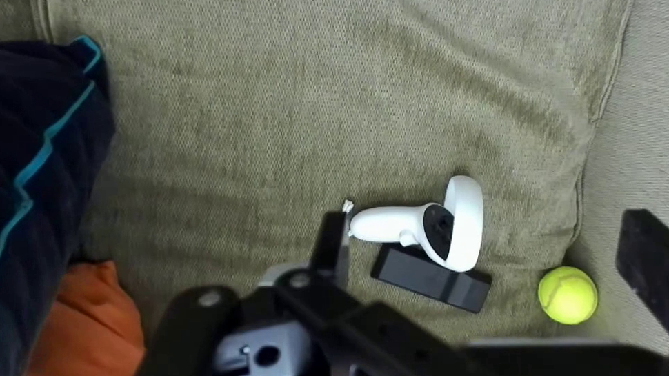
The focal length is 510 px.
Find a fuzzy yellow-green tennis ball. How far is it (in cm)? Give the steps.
Location: (567, 289)
Edges: (548, 315), (587, 276)
Size in the image = sqrt((587 - 548)**2 + (315 - 276)**2) = 55 px
True size ~ 6.1 cm
Depth = focal length * true size / size in the image = 510 * 6.1 / 55 = 56.6 cm
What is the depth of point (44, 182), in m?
0.340
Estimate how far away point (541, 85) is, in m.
0.519
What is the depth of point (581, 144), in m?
0.560
